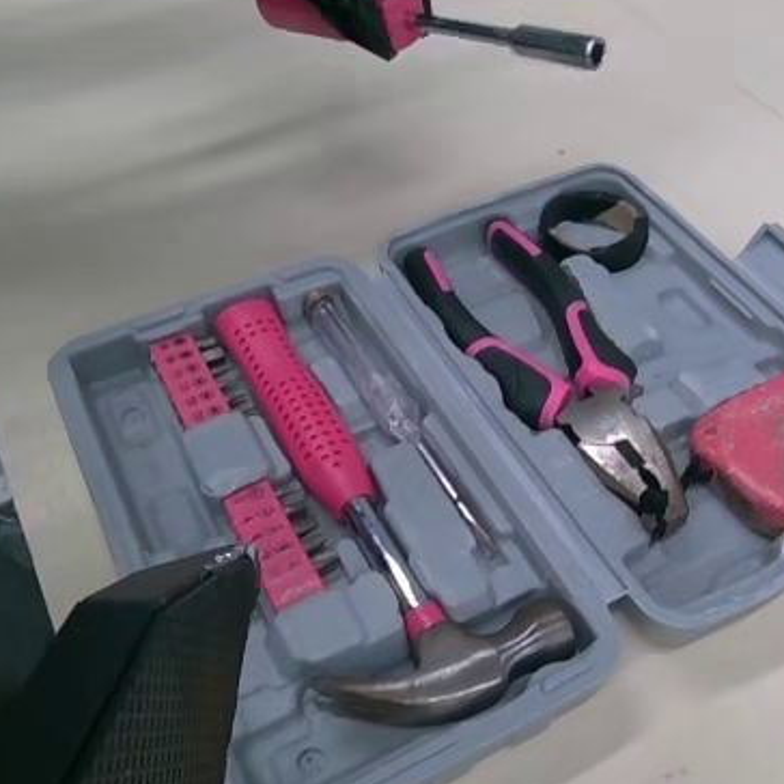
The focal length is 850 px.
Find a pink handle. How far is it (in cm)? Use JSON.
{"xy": [302, 414], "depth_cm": 28.6}
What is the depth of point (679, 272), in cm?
33.9
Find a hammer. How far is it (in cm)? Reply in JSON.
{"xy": [462, 677], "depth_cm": 23.4}
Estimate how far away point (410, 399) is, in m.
0.297
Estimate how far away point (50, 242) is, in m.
0.370
